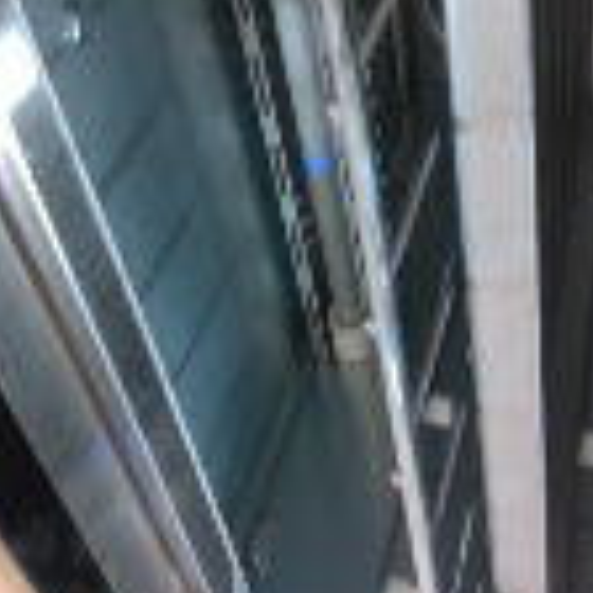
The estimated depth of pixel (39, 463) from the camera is 129 mm.
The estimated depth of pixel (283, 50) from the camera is 193 mm.
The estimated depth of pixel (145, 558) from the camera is 160 mm.
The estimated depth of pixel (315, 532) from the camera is 211 mm.
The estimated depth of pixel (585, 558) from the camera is 190 mm.
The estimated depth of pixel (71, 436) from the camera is 135 mm.
